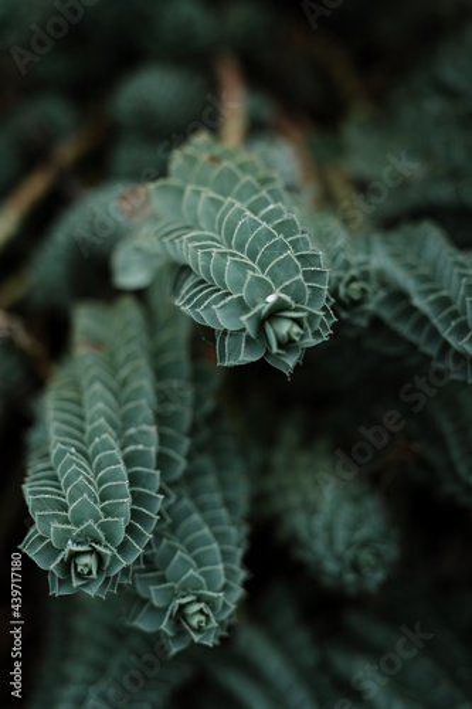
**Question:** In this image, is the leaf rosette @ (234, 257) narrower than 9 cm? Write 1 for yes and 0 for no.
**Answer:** 1

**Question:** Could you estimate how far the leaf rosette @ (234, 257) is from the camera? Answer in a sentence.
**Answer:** I'd say 37.3 cm.

